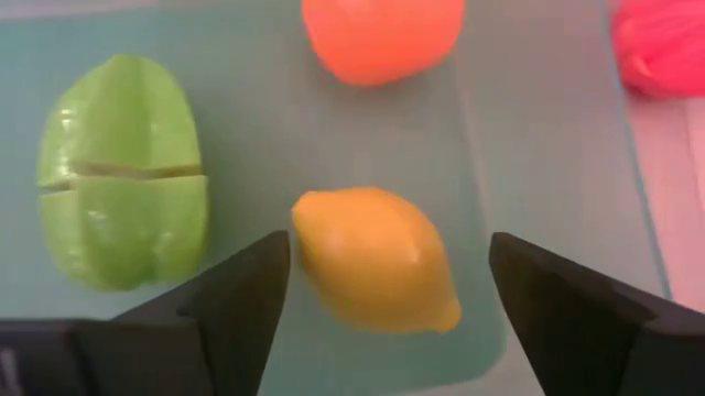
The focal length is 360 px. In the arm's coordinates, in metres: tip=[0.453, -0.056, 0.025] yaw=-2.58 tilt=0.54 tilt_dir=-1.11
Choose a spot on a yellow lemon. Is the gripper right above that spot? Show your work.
Yellow lemon: pixel (372, 251)
Spot straight below the gripper: (386, 256)
Offset right in the picture: about -0.005 m
Offset up in the picture: about 0.002 m
Picture right, in the arm's axes = (cos(yaw), sin(yaw)) = (cos(-2.58), sin(-2.58)) = (-0.846, -0.533)
Picture up, in the arm's axes = (-sin(yaw), cos(yaw)) = (0.533, -0.846)
Move = offset right * picture right + offset up * picture up = -0.005 * (-0.846, -0.533) + 0.002 * (0.533, -0.846) = (0.005, 0.001) m
New position = tip + move = (0.453, -0.056) + (0.005, 0.001) = (0.458, -0.055) m
Length of the move = sqrt(0.005^2 + 0.001^2) = 0.005 m
Lined up (within 0.02 m)? 0.005 < 0.02, so yes
